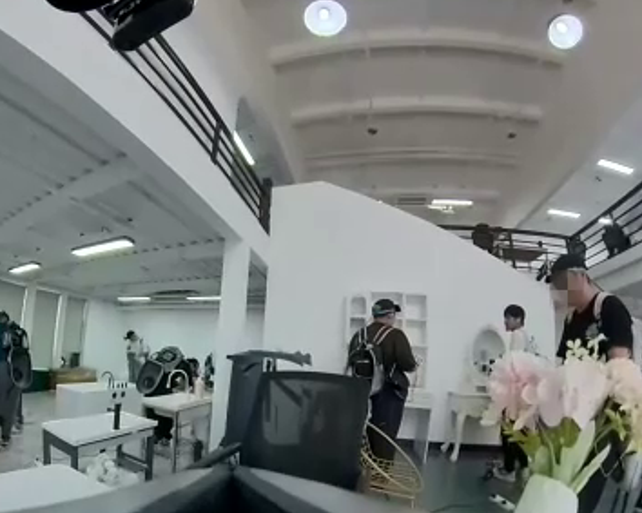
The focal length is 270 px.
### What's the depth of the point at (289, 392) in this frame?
~109 cm

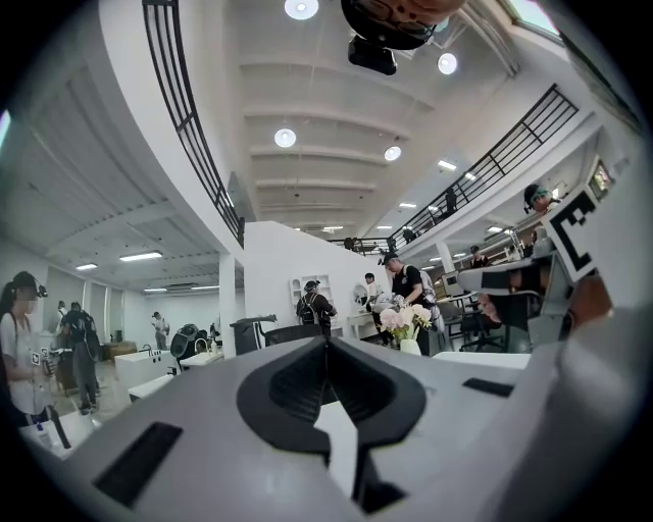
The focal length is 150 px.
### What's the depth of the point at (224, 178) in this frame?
~323 cm

